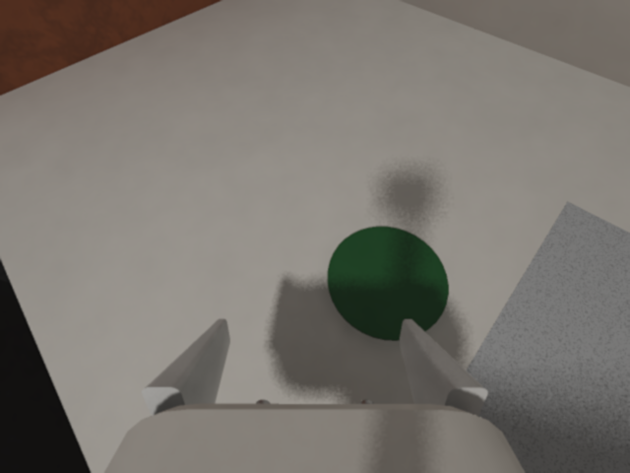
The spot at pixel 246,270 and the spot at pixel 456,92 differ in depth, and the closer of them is the spot at pixel 246,270.
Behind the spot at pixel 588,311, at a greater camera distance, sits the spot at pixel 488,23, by 0.336 metres.
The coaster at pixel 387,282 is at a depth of 0.234 metres.
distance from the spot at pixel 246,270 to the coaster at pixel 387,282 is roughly 0.123 metres
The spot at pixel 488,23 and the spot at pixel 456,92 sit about 0.354 metres from each other.
